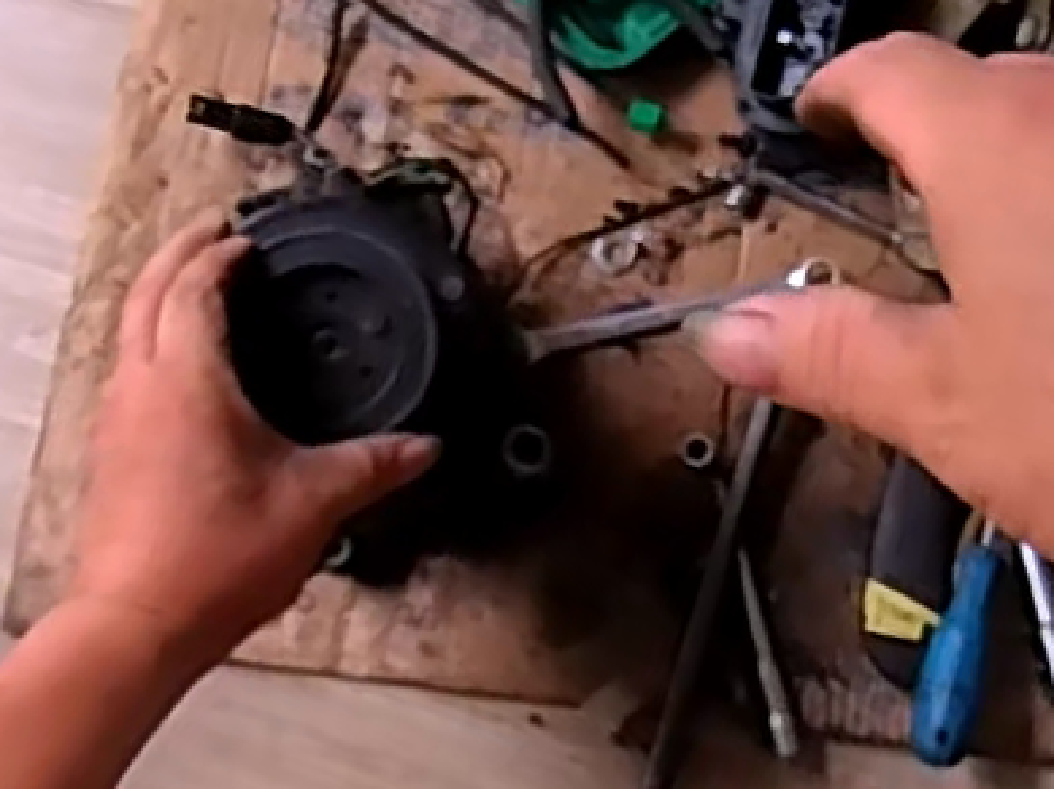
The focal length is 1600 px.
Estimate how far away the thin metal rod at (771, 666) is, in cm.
72.6
